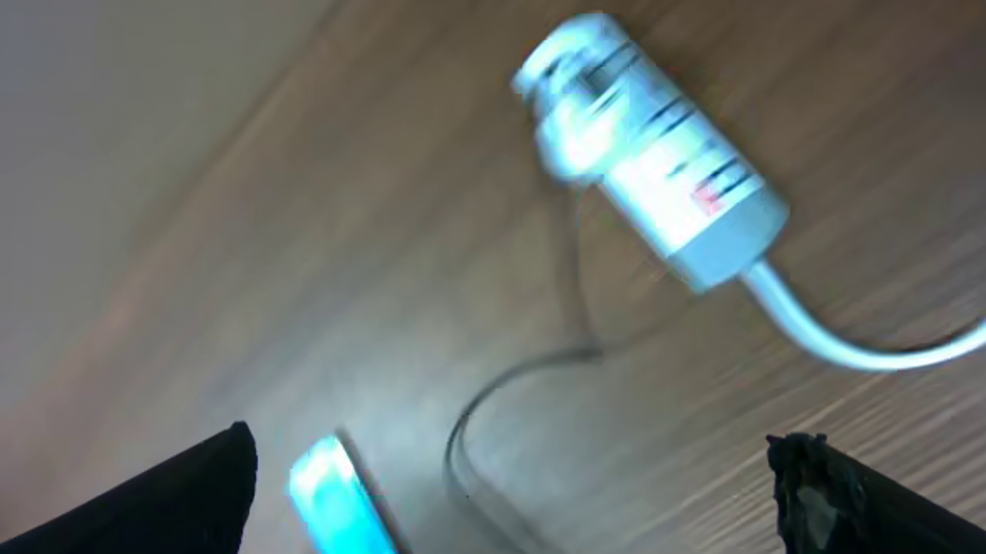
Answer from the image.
How far forward along the gripper's axis does the phone sit relative to the gripper's fingertips, in m? No need to be exact.
Answer: 0.24 m.
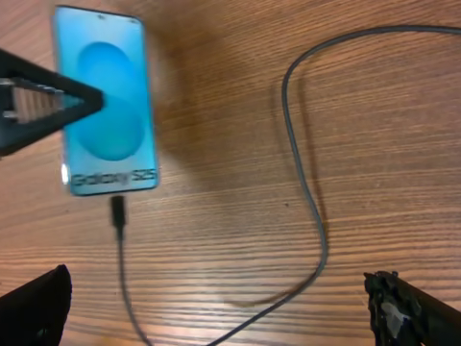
How far forward along the gripper's axis does the phone sit relative to the gripper's fingertips, in m? No need to be exact.
Answer: 0.15 m.
